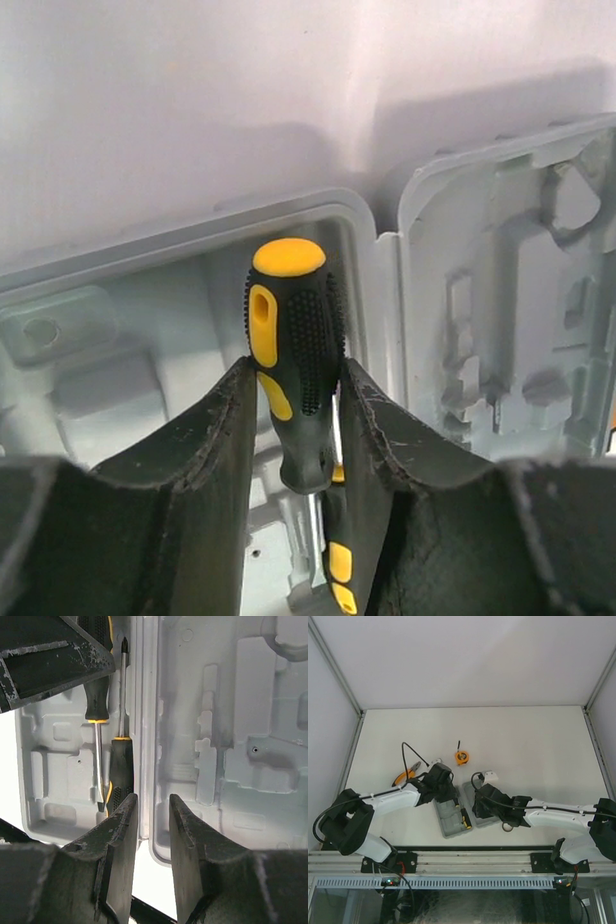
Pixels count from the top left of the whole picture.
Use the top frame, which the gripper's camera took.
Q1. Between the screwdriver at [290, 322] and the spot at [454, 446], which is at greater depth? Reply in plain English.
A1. I'd go with the screwdriver at [290, 322].

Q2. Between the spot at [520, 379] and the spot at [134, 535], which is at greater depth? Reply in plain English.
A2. I'd go with the spot at [520, 379].

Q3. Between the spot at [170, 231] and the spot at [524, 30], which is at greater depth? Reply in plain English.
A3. I'd go with the spot at [524, 30].

